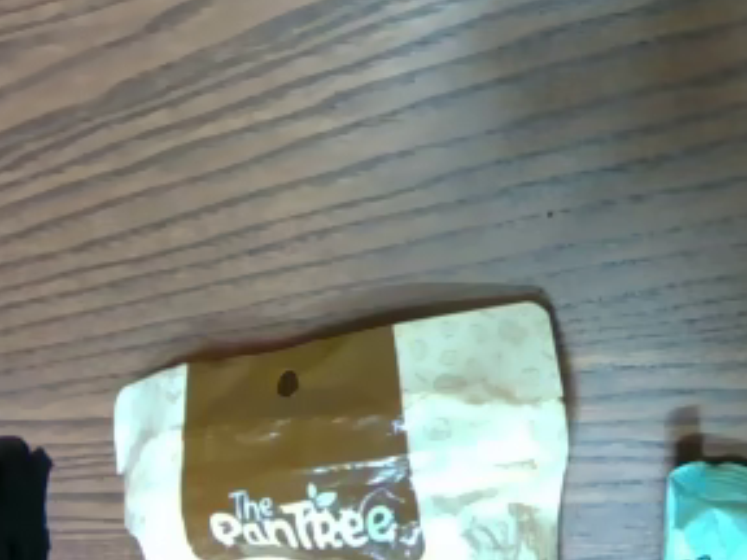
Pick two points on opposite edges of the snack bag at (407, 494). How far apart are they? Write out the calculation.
Physical size: about 12.9 cm
Endpoints: (140, 539), (564, 468)
Apparent size = sqrt((564 - 140)^2 + (539 - 468)^2) = 430 px
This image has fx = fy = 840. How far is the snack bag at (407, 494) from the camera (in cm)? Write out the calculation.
Distance = focal length * physical size / apparent size = 840 * 12.9 / 430 = 25.2 cm
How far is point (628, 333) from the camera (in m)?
0.238
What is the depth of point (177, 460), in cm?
24.6
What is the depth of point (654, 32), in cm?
21.1
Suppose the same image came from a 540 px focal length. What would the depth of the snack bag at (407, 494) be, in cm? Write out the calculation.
Distance = focal length * physical size / apparent size = 540 * 12.9 / 430 = 16.2 cm
